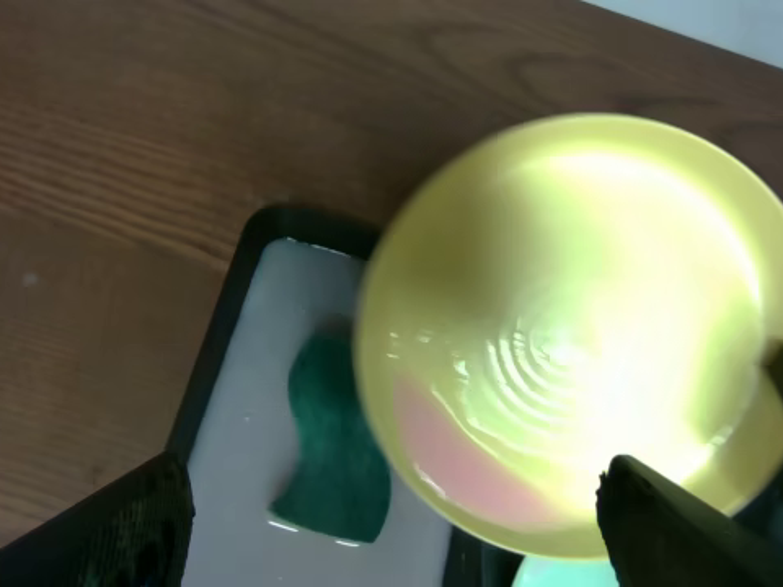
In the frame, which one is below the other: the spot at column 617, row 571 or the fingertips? The spot at column 617, row 571.
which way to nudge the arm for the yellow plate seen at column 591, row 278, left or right right
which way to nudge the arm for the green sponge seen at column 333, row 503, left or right left
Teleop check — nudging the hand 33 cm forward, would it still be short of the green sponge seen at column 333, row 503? No.
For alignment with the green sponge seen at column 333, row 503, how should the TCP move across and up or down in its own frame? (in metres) 0.036 left, 0.171 down
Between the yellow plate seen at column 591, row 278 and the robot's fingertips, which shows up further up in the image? The yellow plate seen at column 591, row 278.
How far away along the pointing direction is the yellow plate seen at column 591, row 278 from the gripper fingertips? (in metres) 0.132
